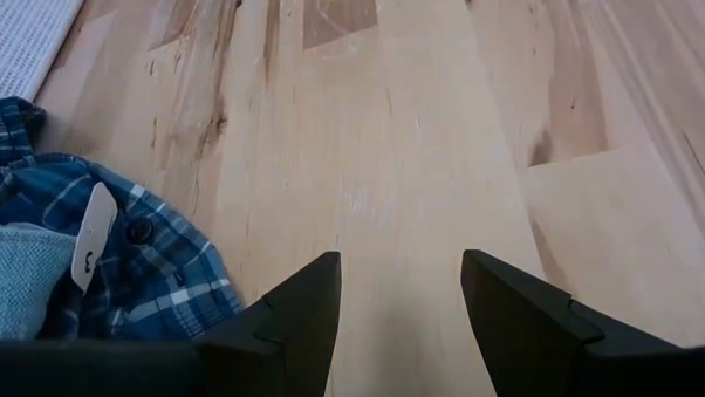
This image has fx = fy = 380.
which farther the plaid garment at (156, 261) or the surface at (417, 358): The plaid garment at (156, 261).
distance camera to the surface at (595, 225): 120 mm.
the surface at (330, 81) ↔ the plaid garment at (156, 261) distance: 118 mm.
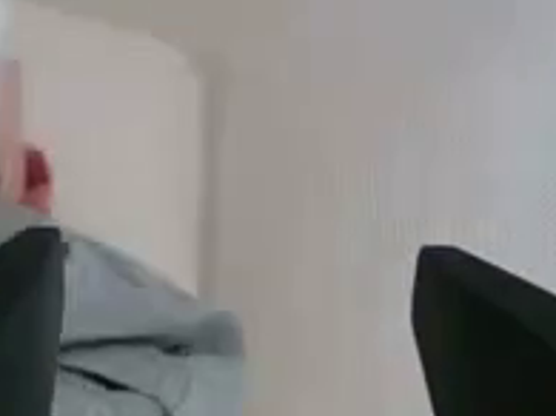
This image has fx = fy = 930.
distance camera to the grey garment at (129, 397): 379 mm.
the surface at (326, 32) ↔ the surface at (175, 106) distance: 89 mm.
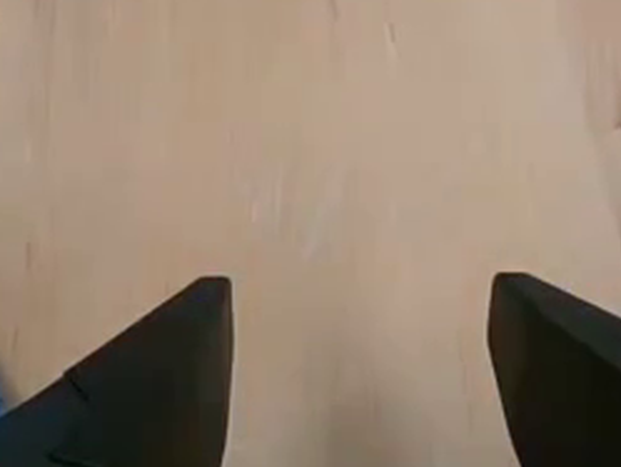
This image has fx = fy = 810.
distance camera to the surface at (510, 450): 127 mm.
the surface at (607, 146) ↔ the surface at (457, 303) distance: 38 mm.
